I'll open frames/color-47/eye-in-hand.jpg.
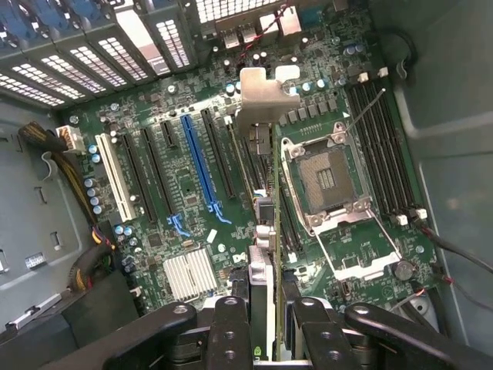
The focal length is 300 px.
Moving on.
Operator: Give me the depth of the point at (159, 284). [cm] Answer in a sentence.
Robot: The camera is 30.3 centimeters from the point at (159, 284).
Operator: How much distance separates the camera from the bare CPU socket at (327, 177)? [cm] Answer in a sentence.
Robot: It's about 30.4 centimeters away.
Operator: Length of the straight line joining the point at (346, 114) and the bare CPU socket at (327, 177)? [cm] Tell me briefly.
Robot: approx 6.7 centimeters
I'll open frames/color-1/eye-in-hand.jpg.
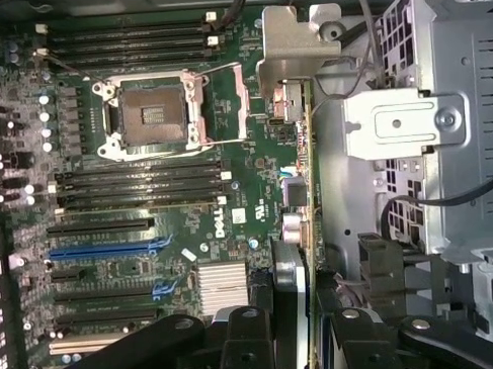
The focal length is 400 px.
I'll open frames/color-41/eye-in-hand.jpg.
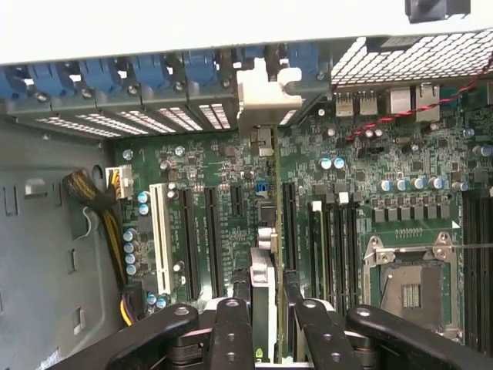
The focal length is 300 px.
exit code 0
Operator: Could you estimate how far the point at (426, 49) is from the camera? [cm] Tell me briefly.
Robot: Roughly 14.7 centimeters from the viewpoint.
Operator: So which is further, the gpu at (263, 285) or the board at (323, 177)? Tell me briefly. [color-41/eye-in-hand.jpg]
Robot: Looks like the board.
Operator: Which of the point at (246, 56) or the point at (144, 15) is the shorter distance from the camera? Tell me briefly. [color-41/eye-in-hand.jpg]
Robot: The point at (144, 15), I think.
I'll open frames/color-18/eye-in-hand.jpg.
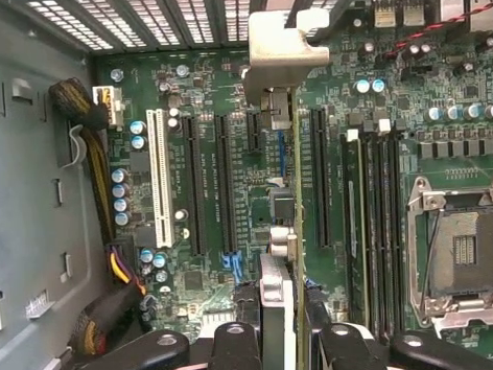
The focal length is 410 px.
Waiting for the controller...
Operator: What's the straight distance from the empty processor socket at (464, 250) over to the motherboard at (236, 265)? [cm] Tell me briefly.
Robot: Straight line: 15.2 centimeters.
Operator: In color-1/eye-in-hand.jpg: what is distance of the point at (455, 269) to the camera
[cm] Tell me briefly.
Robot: About 27.4 centimeters.
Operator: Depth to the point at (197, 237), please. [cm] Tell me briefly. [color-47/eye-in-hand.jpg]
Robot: Roughly 30.3 centimeters.
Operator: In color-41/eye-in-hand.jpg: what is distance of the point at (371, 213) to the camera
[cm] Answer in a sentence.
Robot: It's 24.1 centimeters away.
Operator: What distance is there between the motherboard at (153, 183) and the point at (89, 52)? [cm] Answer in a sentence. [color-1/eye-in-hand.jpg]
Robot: The distance is about 12.7 centimeters.
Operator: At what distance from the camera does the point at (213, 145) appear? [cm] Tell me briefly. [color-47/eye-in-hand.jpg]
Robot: 29.7 centimeters.
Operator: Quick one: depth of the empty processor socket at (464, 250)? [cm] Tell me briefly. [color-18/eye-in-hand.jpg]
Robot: 27.1 centimeters or so.
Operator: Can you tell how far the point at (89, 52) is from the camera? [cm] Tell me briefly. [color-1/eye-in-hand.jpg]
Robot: Roughly 35.2 centimeters from the viewpoint.
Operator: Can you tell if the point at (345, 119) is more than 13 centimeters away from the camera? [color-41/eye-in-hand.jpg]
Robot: Yep.
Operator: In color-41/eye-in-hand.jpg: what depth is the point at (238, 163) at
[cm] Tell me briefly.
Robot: Looks like 24.1 centimeters.
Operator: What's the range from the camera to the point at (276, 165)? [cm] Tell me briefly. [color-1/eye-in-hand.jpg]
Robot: Maybe 35.5 centimeters.
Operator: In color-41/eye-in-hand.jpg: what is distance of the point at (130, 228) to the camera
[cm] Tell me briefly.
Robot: 24.4 centimeters.
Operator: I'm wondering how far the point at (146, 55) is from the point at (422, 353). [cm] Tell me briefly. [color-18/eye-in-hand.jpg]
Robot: Approximately 23.0 centimeters.
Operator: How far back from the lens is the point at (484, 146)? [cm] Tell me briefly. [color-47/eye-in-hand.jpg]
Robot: Around 22.1 centimeters.
